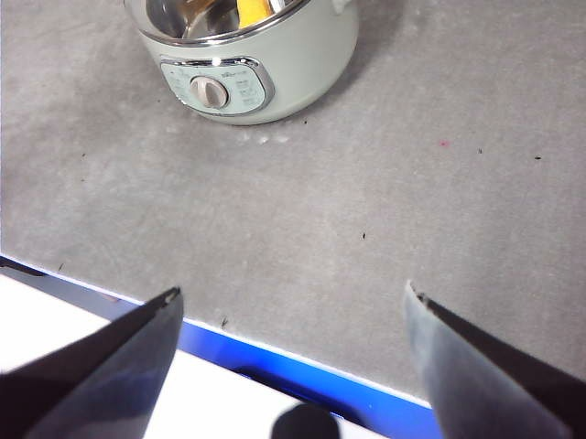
- proximity winner pixel (79, 366) vs the pot at pixel (248, 69): pixel (79, 366)
- d_depth(pixel (119, 59), pixel (329, 72)): 0.16 meters
- camera range to pixel (569, 326): 0.33 meters
